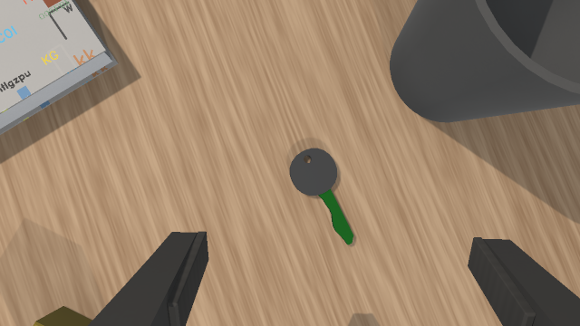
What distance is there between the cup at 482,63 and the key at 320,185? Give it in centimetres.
9.7cm
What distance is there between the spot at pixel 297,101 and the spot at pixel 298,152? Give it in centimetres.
2.6cm
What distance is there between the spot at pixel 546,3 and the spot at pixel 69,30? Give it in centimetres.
21.2cm
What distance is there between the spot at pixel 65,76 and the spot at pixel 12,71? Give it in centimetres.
2.1cm
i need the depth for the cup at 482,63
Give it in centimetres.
13.2cm
